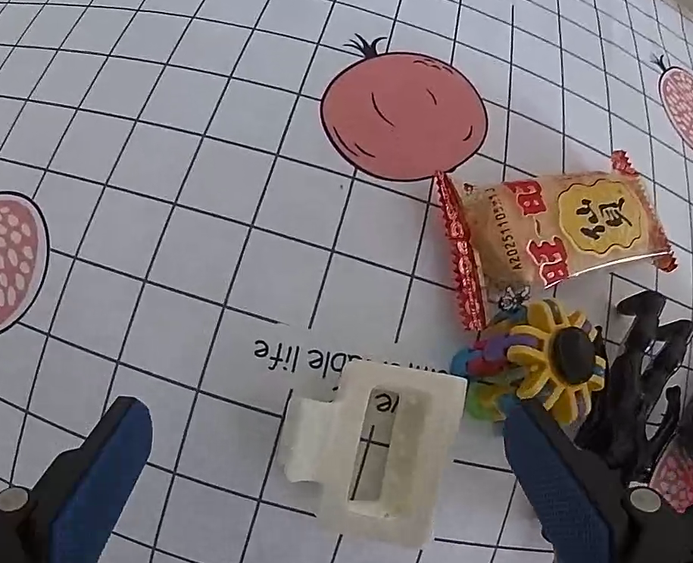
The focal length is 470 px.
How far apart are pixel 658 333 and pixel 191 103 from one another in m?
0.21

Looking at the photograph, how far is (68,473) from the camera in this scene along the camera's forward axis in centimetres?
7.2

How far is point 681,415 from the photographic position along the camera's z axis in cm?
16.9

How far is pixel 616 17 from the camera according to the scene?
0.738 ft

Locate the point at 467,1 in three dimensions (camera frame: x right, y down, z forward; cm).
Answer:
(6.4, -14.3, 20.3)

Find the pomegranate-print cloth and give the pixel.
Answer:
(101, 134)

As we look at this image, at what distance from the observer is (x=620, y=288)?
0.18 m

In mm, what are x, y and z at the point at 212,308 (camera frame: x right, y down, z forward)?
(-45, 9, 151)

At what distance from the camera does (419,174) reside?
0.17 m

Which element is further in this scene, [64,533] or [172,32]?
[172,32]

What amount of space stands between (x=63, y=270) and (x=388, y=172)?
12.6 centimetres

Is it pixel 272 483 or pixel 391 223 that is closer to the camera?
pixel 272 483

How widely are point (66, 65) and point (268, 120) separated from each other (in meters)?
0.10

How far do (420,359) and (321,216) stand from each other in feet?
0.20

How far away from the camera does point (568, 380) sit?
121mm

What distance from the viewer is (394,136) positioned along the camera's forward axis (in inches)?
6.93

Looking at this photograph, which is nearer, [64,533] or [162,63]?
[64,533]

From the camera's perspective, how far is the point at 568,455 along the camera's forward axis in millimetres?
84
